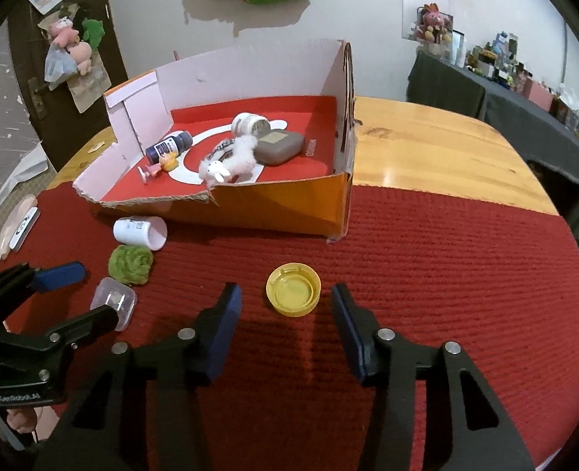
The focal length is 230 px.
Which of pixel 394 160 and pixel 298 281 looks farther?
pixel 394 160

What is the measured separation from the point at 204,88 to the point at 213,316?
31.9cm

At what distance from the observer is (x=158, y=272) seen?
6.01 inches

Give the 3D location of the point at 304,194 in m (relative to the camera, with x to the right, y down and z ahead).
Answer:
(0.008, -0.022, 0.122)

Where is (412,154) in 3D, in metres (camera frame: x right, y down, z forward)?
(0.140, -0.090, 0.227)

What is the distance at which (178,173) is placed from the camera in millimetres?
223

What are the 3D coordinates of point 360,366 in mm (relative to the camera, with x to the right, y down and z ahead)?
(23, 43, 65)

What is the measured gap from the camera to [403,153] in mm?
230

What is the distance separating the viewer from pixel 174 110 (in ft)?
0.974

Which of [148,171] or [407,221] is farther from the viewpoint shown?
[148,171]

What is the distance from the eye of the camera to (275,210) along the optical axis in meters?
0.135

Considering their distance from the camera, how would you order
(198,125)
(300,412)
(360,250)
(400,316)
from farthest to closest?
(198,125) → (360,250) → (400,316) → (300,412)

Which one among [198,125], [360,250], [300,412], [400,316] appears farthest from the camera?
[198,125]

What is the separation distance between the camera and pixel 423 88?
0.819 m

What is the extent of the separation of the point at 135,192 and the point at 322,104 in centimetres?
24.9

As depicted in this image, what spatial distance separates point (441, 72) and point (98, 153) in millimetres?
1164

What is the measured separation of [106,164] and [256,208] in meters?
0.229

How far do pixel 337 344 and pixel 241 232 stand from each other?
10.2cm

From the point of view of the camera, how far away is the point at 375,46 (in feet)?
2.778

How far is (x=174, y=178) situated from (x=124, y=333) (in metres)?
0.159

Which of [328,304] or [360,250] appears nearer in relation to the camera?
[328,304]

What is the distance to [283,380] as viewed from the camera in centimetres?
10.6

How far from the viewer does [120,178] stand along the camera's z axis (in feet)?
0.777
